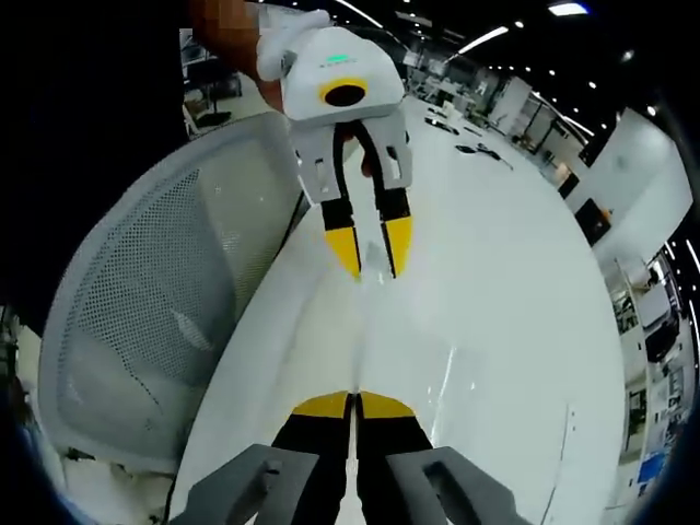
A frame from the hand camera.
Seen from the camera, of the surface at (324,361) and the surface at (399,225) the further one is the surface at (324,361).
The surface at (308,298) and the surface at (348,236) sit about 11.4 cm from each other.
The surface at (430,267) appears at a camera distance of 32.8 cm.
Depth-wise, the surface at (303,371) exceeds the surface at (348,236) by 4.7 cm.
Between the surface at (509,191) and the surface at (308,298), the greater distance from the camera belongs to the surface at (509,191).
